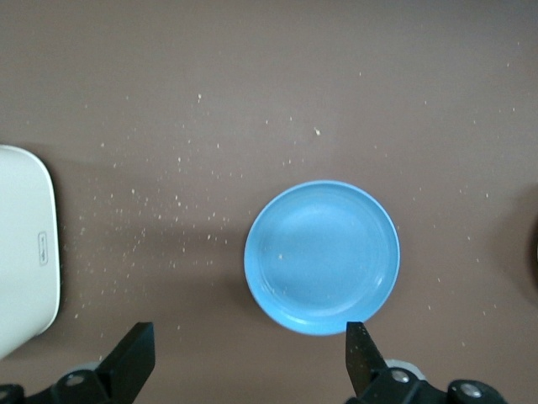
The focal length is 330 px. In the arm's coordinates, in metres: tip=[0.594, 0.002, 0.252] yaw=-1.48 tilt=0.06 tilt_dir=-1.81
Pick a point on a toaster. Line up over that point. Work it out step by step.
Toaster: at (26, 252)
Where the gripper would land: (251, 235)
Gap right in the image ≈ -0.236 m
Gap up in the image ≈ -0.001 m
Image right, in the arm's axes = (cos(yaw), sin(yaw)) = (cos(-1.48), sin(-1.48)) = (0.091, -0.996)
Image up, in the arm's axes = (-sin(yaw), cos(yaw)) = (0.996, 0.091)
Move = gap right * image right + gap up * image up = -0.236 * (0.091, -0.996) + (-0.001) * (0.996, 0.091) = (-0.022, 0.235) m
New position = tip + move = (0.594, 0.002) + (-0.022, 0.235) = (0.572, 0.237) m
Length of the move = sqrt((-0.022)^2 + 0.235^2) = 0.236 m
Already lined up (within 0.02 m)? 0.236 >= 0.02, so no
